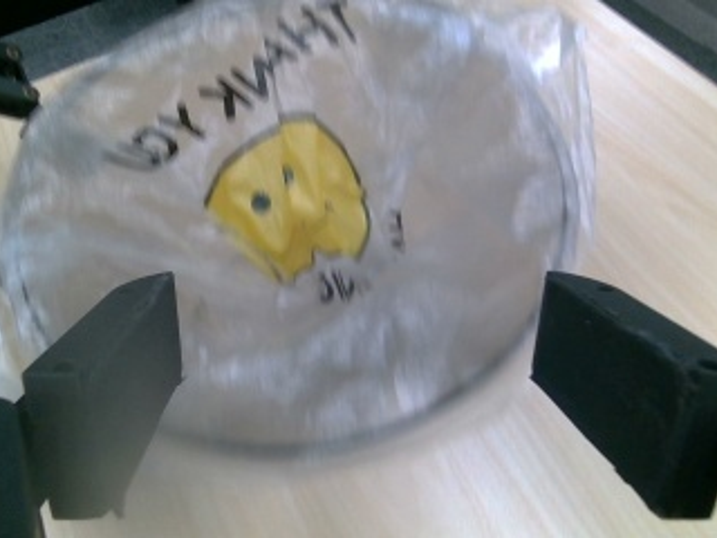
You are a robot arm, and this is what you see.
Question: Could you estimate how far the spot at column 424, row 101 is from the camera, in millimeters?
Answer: 168

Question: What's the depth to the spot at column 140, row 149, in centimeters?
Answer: 16.1

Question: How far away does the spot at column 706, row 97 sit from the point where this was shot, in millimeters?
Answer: 382

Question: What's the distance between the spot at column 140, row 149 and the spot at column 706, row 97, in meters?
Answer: 0.407

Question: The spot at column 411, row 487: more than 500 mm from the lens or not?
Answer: No.

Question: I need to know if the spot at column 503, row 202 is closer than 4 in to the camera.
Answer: No.

